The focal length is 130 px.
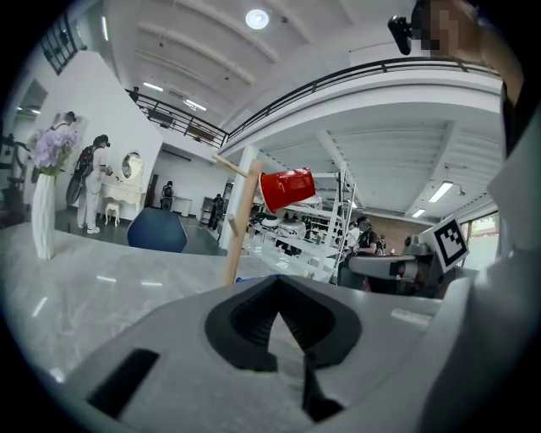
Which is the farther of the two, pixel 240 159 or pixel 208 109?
pixel 208 109

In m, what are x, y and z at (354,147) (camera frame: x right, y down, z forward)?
(1.539, -1.276, 2.074)

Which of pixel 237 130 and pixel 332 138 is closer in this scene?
pixel 332 138

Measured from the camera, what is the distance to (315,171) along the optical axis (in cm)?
370.6

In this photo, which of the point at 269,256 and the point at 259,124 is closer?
the point at 269,256

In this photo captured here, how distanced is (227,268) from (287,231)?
1.539 metres

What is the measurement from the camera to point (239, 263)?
57.2cm

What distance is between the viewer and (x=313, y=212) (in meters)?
1.432

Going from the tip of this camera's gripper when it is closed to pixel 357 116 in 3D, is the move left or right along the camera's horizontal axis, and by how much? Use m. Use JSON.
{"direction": "right", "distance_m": 1.005}

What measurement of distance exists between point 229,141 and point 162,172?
279.7 centimetres

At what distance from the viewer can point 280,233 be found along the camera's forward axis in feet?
5.396

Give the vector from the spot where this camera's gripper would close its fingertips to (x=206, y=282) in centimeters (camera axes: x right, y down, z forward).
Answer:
(-22.6, 16.6, 24.1)

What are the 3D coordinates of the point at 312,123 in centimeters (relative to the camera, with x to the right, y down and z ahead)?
(53.8, -129.3, 158.1)

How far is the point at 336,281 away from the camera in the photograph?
1286 mm

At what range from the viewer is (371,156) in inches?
83.37

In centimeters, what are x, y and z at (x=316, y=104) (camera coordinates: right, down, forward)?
(60.0, -157.6, 146.1)

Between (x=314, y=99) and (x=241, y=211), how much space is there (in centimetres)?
207.3

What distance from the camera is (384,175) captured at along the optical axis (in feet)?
8.286

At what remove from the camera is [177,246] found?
2.736 feet

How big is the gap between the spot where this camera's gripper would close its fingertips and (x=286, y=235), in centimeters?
159.3

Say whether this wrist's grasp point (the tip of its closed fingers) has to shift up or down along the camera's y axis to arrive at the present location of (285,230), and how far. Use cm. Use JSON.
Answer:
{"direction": "down", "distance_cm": 17.7}

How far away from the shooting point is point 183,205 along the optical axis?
4426 mm

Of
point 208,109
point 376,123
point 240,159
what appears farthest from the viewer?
point 208,109

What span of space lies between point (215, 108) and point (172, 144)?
13.020 ft

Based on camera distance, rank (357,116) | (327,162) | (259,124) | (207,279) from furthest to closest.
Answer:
(327,162)
(259,124)
(357,116)
(207,279)

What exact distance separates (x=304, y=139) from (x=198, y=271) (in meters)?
2.761

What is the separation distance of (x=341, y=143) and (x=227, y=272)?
2.739 m
